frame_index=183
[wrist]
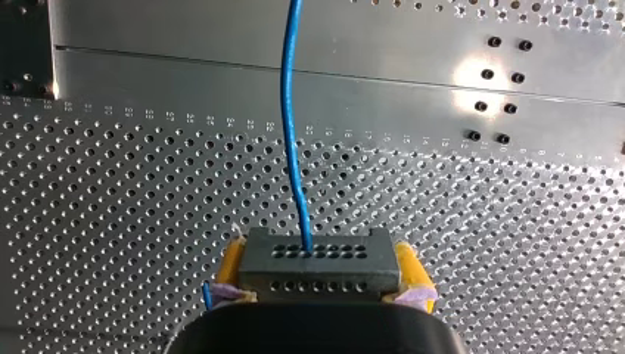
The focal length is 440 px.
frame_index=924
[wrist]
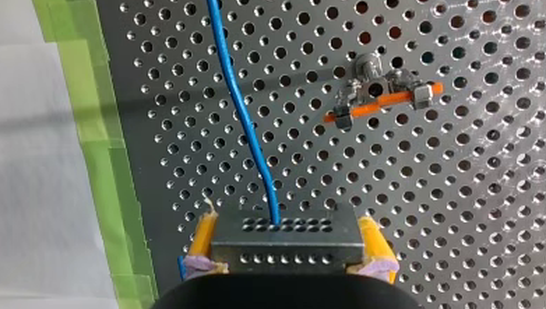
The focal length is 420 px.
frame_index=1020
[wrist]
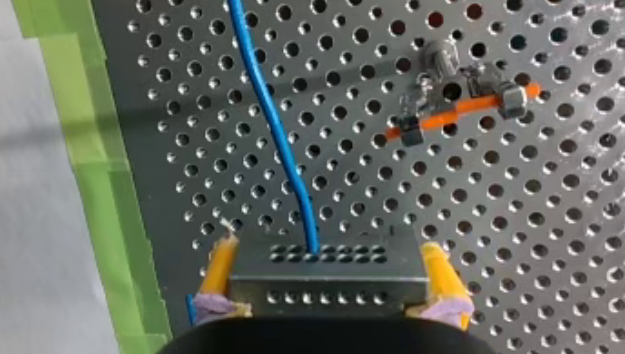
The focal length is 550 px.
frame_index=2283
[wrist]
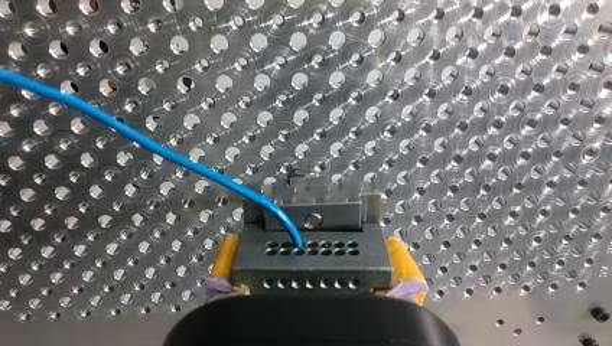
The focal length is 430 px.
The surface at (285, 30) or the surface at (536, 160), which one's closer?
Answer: The surface at (285, 30) is closer to the camera.
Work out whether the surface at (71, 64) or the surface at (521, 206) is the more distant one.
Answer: It would be the surface at (521, 206).
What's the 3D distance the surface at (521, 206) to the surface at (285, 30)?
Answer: About 17.8cm apart.
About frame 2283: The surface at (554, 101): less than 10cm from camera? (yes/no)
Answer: No
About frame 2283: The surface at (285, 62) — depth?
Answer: Roughly 22.6cm from the viewpoint.
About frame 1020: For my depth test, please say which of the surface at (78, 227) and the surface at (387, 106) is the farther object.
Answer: Looks like the surface at (78, 227).
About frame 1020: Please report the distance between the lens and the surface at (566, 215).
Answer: About 31.2cm from the camera.
